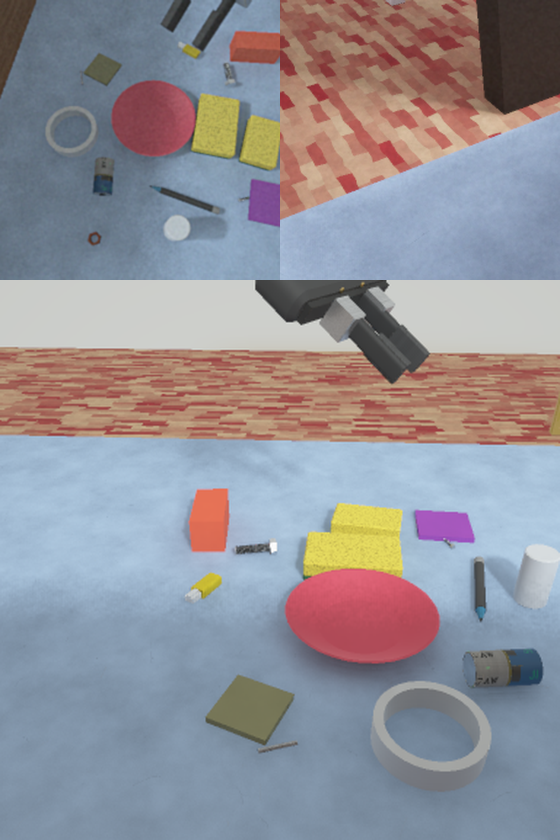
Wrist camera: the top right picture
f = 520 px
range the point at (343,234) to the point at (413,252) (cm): 8
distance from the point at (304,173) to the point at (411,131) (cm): 42
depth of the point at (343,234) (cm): 55
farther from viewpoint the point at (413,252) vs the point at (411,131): point at (411,131)
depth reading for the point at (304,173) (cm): 192
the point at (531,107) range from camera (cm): 206
